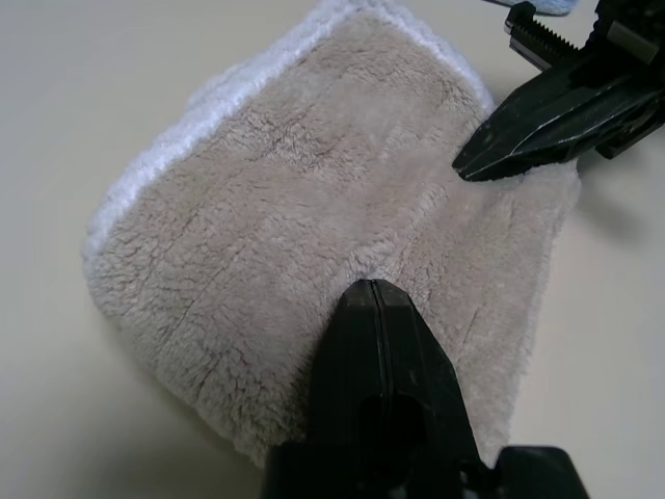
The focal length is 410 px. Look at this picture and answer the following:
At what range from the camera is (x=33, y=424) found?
11.5cm

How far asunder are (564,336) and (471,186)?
6.5 centimetres

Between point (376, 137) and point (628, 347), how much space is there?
4.75 inches

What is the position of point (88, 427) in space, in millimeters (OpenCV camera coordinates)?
(-68, 48, 115)

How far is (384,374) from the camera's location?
0.08 metres

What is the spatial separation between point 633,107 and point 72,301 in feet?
0.70

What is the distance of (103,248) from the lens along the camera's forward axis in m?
0.11

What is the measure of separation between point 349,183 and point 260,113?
37 mm

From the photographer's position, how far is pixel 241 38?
254mm

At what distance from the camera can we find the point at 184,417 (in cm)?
11.8

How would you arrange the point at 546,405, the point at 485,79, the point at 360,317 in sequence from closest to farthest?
1. the point at 360,317
2. the point at 546,405
3. the point at 485,79

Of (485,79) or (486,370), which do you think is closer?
(486,370)

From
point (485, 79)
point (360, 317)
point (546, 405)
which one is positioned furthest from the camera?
point (485, 79)

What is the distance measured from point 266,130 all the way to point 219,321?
6.4cm

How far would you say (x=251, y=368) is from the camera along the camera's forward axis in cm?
10.4

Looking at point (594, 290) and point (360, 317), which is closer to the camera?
point (360, 317)

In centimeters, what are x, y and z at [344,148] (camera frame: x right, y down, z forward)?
(0.4, -3.7, 14.1)

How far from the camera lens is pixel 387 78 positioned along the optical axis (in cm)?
15.8

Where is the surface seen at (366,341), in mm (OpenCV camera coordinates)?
(7, 18, 86)

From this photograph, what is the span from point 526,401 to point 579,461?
0.071ft

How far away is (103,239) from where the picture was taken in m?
0.11

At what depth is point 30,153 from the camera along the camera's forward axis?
18.0 centimetres
